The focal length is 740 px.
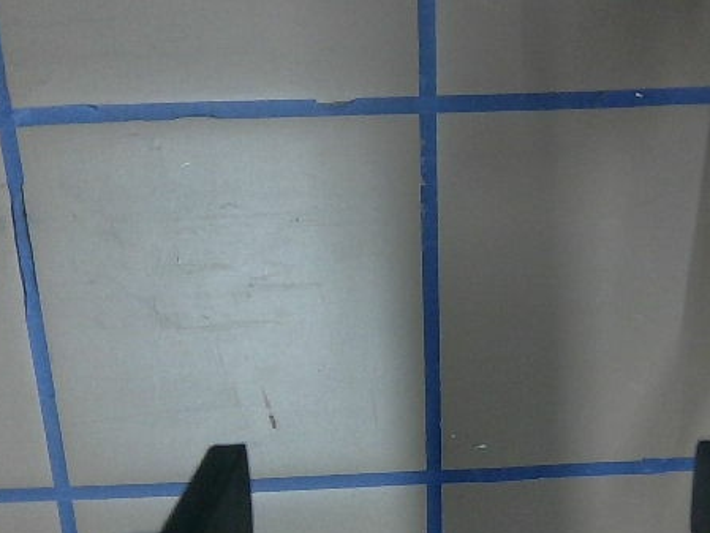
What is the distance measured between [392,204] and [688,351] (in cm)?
21.0

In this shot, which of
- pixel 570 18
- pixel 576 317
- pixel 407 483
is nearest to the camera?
pixel 570 18

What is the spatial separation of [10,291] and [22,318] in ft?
0.06

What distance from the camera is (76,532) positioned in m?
0.50

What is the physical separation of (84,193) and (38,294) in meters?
0.07

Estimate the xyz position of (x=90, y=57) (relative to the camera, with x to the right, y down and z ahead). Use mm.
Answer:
(-146, -116, 426)

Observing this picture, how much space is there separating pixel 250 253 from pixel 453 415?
163mm

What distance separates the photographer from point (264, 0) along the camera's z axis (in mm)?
415

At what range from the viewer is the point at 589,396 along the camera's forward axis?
1.519 feet

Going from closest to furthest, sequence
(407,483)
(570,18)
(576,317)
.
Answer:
1. (570,18)
2. (576,317)
3. (407,483)

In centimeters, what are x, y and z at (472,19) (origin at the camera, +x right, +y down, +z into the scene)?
(6.6, -13.8, 41.2)

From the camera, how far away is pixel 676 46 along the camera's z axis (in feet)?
1.34

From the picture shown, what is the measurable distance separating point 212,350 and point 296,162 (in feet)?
0.42

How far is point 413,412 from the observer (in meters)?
0.47

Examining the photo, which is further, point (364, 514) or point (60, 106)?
point (364, 514)

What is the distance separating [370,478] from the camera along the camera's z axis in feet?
1.58

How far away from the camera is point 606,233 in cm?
43.7

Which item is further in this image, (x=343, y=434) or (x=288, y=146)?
(x=343, y=434)

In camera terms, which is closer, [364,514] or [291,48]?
[291,48]

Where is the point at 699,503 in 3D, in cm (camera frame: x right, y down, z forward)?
(6.5, 4.5, 13.4)

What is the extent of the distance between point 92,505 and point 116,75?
0.893 feet

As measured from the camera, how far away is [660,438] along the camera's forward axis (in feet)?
1.54

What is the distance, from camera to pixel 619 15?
40.8 centimetres
